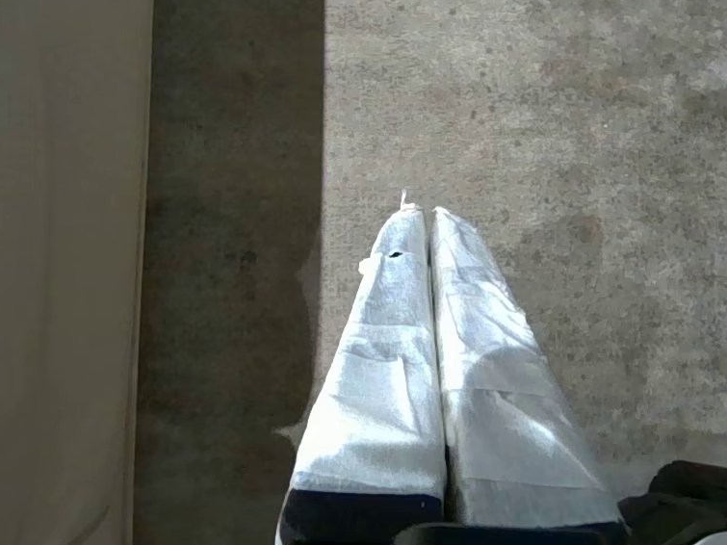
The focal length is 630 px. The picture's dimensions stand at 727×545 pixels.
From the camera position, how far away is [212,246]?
2.046 ft

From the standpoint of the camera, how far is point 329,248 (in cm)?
62.9

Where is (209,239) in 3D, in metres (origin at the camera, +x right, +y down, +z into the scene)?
(-0.154, -0.033, 0.624)

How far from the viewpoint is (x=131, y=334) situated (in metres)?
0.456

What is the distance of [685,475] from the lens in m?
0.604

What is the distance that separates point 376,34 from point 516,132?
177mm

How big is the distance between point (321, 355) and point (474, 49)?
13.92 inches

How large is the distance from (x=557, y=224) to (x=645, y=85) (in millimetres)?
179

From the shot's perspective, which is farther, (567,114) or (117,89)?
(567,114)

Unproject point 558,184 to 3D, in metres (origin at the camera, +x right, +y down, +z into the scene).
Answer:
(0.200, -0.090, 0.642)

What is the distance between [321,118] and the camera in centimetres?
63.8

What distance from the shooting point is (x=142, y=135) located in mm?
442

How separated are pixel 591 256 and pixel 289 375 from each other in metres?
0.329

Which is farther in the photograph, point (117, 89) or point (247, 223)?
point (247, 223)

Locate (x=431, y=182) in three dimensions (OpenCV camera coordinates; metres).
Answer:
(0.070, -0.091, 0.637)

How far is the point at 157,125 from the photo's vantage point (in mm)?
628

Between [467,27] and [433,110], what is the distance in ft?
0.318

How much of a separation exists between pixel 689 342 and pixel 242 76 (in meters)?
0.532

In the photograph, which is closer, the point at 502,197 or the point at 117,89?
the point at 117,89

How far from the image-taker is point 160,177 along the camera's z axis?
624mm

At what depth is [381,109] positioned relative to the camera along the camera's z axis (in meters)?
0.641
